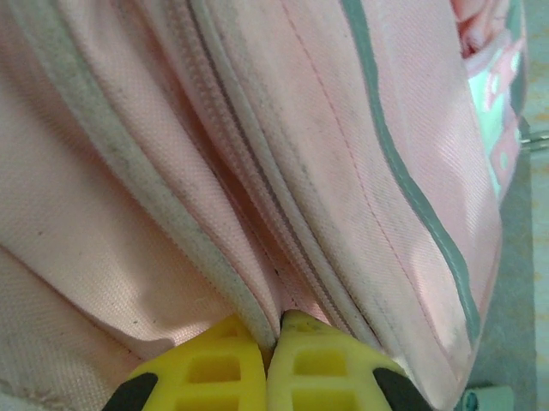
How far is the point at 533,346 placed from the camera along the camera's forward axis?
0.536 meters

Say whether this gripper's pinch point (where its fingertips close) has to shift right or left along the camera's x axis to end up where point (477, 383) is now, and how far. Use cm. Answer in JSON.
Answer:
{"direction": "right", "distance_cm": 23.7}

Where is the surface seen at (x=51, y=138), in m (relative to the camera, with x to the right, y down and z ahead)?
(-0.042, -0.013, 0.064)

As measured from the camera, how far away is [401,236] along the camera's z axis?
0.350 feet

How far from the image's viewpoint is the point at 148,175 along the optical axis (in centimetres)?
5.7

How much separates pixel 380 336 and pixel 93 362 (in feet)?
0.241

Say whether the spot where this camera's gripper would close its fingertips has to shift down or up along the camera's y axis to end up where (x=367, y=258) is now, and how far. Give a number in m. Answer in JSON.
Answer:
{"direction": "up", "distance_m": 0.021}

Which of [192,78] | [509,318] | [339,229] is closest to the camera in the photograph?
[192,78]

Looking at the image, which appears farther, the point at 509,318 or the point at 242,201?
the point at 509,318

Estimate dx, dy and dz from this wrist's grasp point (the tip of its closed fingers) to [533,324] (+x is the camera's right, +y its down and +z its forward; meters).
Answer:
(0.429, 0.158, 0.453)

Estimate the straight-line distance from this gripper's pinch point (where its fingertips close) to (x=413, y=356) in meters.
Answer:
0.048

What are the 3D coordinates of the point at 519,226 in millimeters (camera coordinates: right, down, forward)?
(406, 33, 544)

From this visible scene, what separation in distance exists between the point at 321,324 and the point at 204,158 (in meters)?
0.048

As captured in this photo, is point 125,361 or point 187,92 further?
point 125,361

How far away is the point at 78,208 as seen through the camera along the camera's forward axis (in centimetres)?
7.0

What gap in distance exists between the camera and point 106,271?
0.246ft

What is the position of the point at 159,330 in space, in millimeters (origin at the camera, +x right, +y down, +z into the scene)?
(-27, 30, 83)

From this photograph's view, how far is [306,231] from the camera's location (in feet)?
0.247

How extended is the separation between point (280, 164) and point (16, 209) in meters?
0.054

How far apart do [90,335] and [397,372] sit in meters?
0.068

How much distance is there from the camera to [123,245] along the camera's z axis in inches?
2.92

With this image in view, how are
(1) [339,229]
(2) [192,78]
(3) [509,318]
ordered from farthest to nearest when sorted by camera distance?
1. (3) [509,318]
2. (1) [339,229]
3. (2) [192,78]

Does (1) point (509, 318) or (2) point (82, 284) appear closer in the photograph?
(2) point (82, 284)

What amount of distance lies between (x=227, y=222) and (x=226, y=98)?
23mm

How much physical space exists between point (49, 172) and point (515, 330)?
0.614 meters

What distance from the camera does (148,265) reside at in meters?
0.077

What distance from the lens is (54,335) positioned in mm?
74
